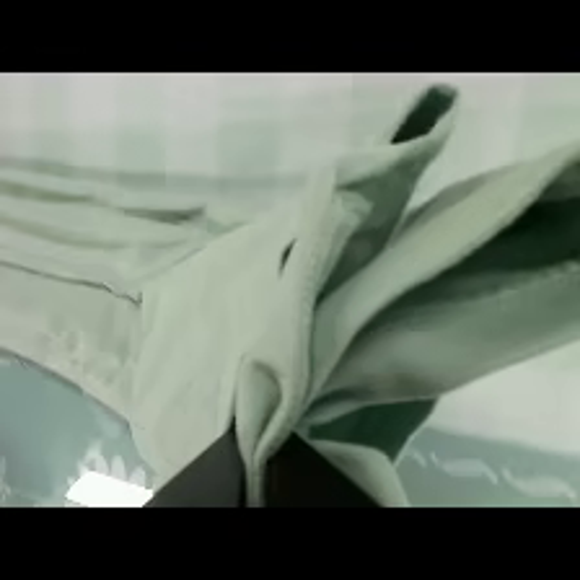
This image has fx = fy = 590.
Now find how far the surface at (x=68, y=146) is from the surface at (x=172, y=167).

Looks like 91mm.

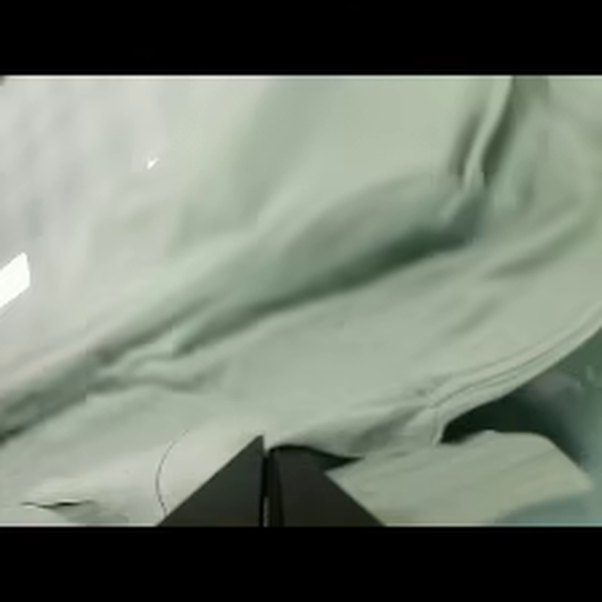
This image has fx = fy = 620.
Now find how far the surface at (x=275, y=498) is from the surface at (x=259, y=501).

Looks like 13mm.

